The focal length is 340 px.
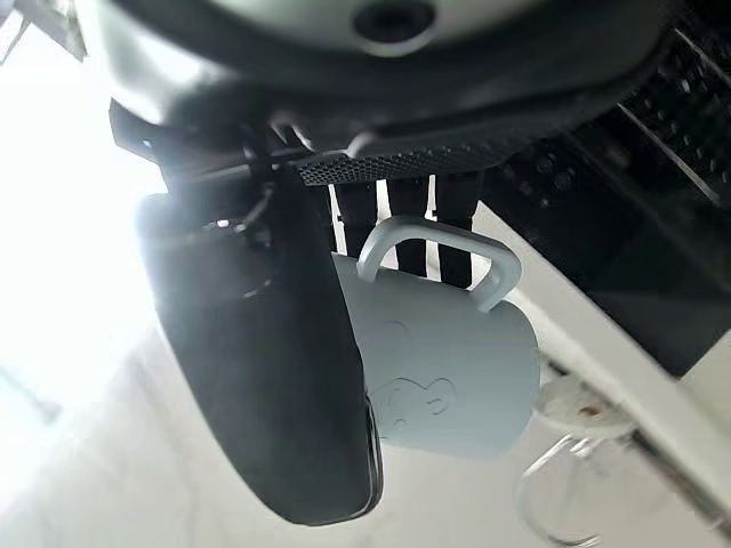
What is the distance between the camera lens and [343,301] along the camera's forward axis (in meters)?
0.068

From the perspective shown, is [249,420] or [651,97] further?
[651,97]

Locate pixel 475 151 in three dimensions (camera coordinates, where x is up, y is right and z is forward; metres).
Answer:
(0.028, 0.023, 0.071)

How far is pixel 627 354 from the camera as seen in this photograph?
336 millimetres

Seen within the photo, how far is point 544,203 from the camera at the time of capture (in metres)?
0.349

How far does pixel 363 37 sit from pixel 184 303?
4.9 cm

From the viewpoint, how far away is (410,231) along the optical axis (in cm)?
11.1

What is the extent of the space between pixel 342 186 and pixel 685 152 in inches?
17.15

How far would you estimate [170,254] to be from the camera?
5.9 cm

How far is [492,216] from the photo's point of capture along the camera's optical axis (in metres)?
0.330

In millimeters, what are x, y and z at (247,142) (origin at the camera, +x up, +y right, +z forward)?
(22, -18, 52)

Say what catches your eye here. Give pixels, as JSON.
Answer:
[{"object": "mug", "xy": [439, 365]}]

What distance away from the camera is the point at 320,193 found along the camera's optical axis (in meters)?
0.116

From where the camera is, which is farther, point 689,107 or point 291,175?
point 689,107

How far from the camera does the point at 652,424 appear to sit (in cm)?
35.8

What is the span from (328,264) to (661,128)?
0.470 meters

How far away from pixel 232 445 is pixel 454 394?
74 millimetres

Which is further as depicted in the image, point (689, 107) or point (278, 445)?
point (689, 107)
